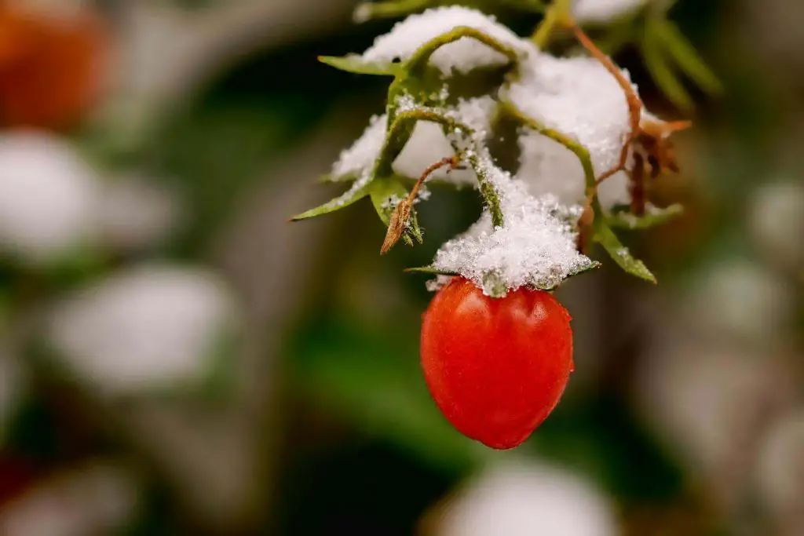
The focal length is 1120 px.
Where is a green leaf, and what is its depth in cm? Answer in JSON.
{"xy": [663, 71], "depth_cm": 22.4}
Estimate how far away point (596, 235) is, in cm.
18.0
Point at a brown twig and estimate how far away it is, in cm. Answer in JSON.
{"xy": [629, 98], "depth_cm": 18.1}
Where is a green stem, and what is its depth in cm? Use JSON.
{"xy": [449, 125], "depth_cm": 16.9}
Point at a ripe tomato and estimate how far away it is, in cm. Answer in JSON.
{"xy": [495, 360], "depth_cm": 17.2}
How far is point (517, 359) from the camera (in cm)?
17.3
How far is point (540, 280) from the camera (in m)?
0.171
